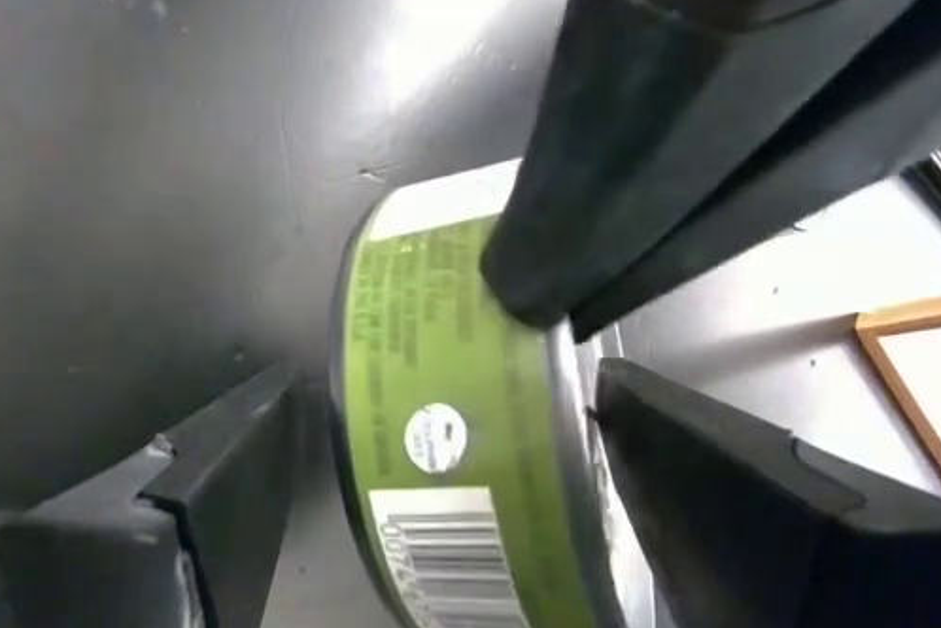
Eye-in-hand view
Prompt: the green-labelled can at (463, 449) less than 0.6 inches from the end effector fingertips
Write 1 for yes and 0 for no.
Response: 0

